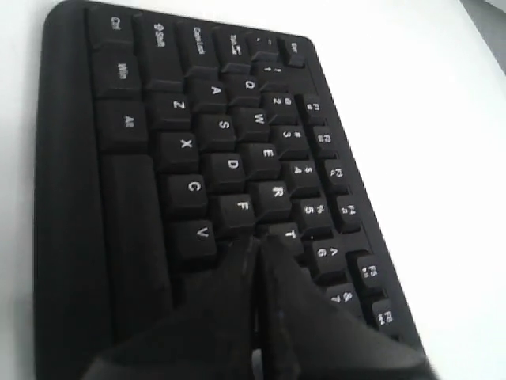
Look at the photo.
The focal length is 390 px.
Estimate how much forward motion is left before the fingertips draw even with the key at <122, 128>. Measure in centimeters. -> 4.7 centimeters
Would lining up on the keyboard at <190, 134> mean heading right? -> no
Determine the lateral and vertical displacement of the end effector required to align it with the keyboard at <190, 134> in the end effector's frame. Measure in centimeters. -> left 2.7 centimeters, then up 3.3 centimeters
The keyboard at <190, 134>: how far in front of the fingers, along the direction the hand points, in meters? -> 0.057 meters
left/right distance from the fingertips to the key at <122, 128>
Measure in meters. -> left 0.051 meters
